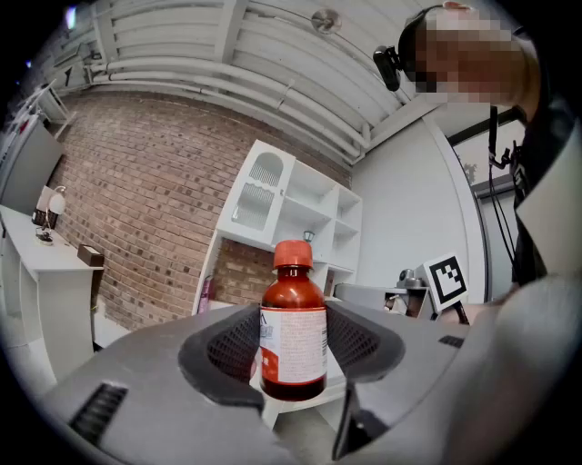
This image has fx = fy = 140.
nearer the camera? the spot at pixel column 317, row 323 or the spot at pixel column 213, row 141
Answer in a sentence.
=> That's the spot at pixel column 317, row 323.
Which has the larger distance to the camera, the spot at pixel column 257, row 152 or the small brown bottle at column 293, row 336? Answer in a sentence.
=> The spot at pixel column 257, row 152 is deeper.
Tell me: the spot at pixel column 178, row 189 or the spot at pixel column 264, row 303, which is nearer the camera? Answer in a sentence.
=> I'd say the spot at pixel column 264, row 303.
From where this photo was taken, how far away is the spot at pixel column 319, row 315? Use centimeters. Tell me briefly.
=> Estimated at 9.5cm.
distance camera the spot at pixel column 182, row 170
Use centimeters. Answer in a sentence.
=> I'd say 87.0cm.
